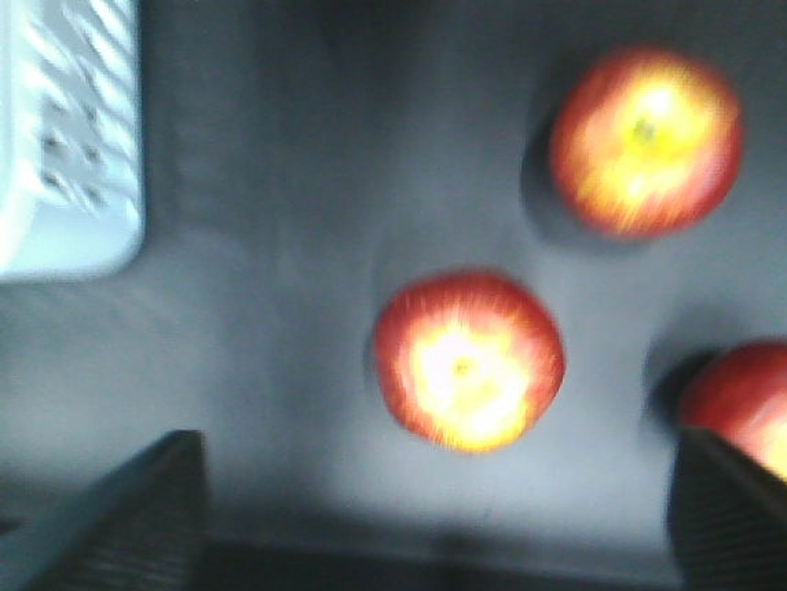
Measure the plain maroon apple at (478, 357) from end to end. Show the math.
Actual size ≈ 7.1 cm
Edge pixels: (382, 388), (558, 333)
Apparent size = √((558 - 382)² + (388 - 333)²) = 184 px
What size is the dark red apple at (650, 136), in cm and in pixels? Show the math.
Actual size ≈ 7.2 cm
Edge pixels: (612, 236), (681, 55)
Apparent size = √((681 - 612)² + (236 - 55)²) = 194 px
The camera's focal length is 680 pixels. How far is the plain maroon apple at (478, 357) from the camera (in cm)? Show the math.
Depth = focal length × actual size / apparent size = 680 × 7.1 / 184 = 26.2 cm
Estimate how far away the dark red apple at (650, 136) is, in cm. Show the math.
Depth = focal length × actual size / apparent size = 680 × 7.2 / 194 = 25.2 cm
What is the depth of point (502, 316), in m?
0.250
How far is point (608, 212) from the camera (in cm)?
26.8
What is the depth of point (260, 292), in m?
0.330
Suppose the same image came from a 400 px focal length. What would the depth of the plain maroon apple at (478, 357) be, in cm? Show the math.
Depth = focal length × actual size / apparent size = 400 × 7.1 / 184 = 15.4 cm
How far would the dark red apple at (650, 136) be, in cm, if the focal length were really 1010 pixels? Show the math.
Depth = focal length × actual size / apparent size = 1010 × 7.2 / 194 = 37.5 cm
